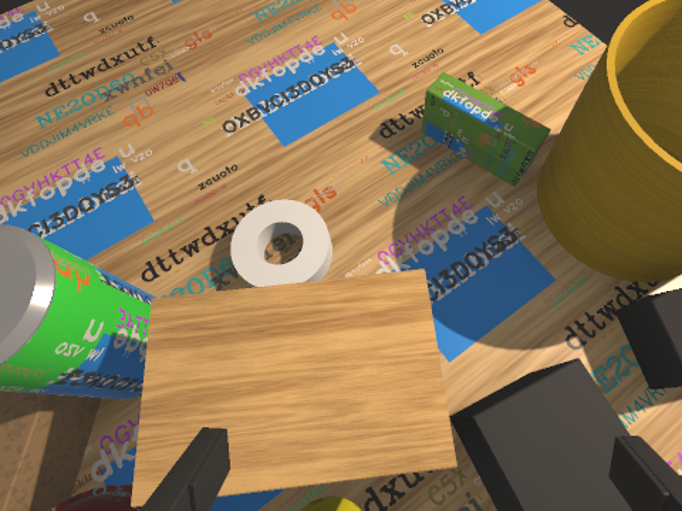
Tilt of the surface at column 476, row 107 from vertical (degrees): 89 deg
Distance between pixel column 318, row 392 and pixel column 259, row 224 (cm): 15cm
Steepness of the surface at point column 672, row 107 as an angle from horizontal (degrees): 87 deg
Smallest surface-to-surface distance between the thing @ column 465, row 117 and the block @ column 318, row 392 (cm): 13cm
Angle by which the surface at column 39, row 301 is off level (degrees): 44 deg
